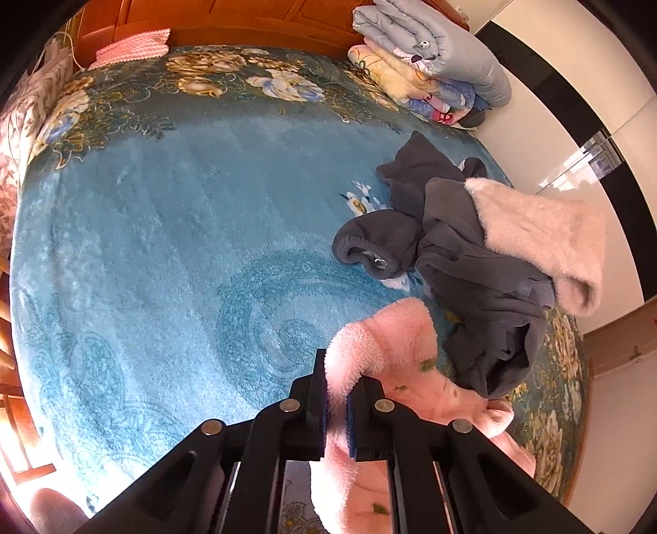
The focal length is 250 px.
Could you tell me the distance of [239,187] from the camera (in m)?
0.279

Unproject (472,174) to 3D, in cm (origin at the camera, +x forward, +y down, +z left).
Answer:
(48.6, -26.7, -33.1)

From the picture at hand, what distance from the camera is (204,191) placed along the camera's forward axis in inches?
10.03

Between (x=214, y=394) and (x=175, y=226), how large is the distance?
0.566ft

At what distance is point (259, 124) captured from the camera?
348mm

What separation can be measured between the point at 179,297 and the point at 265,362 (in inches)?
3.93

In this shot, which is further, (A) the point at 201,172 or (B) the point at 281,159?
(B) the point at 281,159

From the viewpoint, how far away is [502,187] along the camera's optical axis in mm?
321

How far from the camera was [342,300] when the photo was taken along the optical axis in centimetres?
27.9

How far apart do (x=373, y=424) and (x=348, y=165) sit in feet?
1.357

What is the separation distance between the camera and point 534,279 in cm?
28.4

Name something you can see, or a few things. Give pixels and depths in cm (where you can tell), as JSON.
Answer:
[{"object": "blue plush bedspread", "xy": [164, 246], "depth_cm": 20.9}, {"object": "wooden headboard", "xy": [246, 20]}, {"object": "pink fleece garment", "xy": [393, 341]}, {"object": "dark grey garment", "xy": [472, 255], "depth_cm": 27.3}]

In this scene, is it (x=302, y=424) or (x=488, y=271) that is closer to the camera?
(x=302, y=424)

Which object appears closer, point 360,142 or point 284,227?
point 284,227

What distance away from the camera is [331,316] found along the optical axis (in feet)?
0.869

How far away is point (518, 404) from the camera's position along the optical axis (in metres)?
0.352

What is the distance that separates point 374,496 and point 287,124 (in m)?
0.533

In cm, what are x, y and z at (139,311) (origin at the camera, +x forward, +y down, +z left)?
(17.6, 2.2, 17.3)
